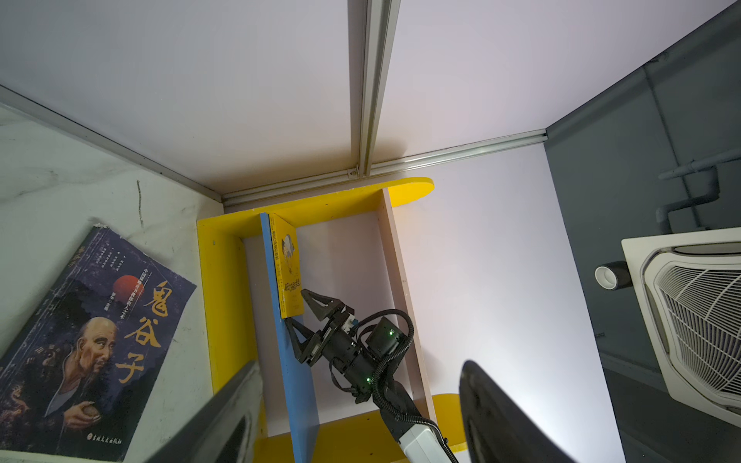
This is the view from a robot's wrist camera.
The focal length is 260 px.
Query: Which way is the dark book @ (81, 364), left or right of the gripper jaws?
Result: Hmm, left.
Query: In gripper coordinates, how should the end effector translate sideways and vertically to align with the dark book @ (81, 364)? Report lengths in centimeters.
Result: The gripper should go 28.8 centimeters left and 14.9 centimeters down.
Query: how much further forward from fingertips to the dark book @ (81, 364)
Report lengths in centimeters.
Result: Close to 12.3 centimeters.
